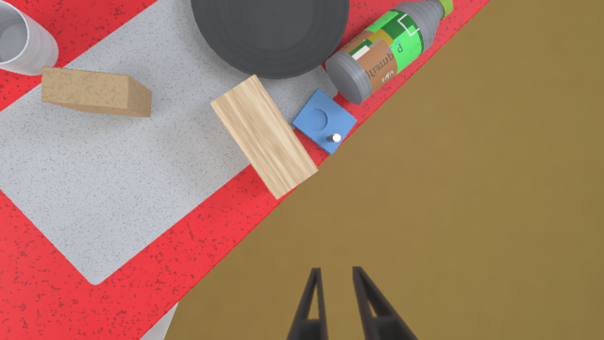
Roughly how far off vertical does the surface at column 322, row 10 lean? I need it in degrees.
64°.
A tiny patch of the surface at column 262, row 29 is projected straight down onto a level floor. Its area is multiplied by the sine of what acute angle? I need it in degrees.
90°.
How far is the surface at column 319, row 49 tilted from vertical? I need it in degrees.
57°.
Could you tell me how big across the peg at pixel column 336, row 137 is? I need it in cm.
0.8 centimeters.
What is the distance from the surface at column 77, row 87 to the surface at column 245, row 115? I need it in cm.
14.2 centimeters.
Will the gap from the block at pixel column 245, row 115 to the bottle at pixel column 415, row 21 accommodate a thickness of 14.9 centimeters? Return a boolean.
False
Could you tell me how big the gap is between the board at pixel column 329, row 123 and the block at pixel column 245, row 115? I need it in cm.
1.4 centimeters.
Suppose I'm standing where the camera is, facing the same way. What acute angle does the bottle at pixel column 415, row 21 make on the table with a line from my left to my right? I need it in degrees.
39°.
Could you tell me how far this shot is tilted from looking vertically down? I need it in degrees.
11°.
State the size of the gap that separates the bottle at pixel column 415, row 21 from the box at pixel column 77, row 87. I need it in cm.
19.2 centimeters.
